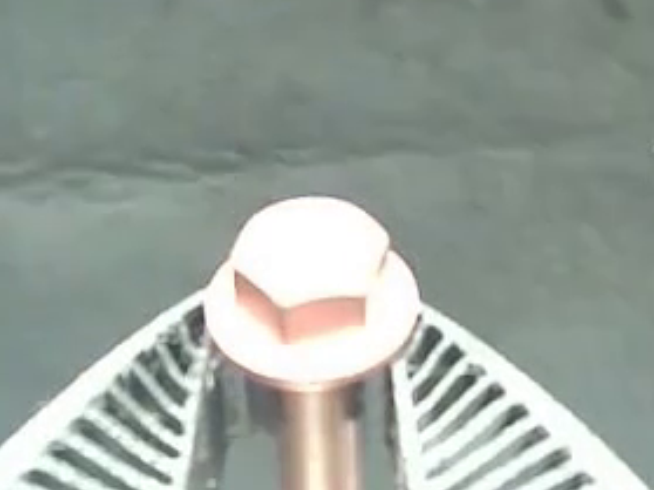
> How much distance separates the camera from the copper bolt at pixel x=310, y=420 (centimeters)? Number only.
12.0
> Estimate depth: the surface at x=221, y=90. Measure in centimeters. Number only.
36.6
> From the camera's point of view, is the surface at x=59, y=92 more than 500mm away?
No.
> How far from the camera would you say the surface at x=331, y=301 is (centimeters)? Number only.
11.3
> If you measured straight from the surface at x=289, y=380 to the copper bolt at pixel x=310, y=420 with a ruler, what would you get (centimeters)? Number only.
0.9
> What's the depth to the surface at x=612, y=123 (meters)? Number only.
0.365
